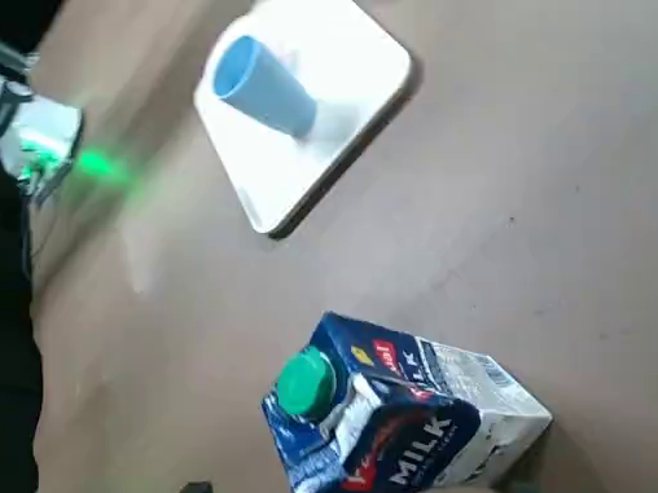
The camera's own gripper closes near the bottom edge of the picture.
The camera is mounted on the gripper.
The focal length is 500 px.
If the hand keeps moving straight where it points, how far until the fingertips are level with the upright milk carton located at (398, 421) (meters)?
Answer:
0.075 m
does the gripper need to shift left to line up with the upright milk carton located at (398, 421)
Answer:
No
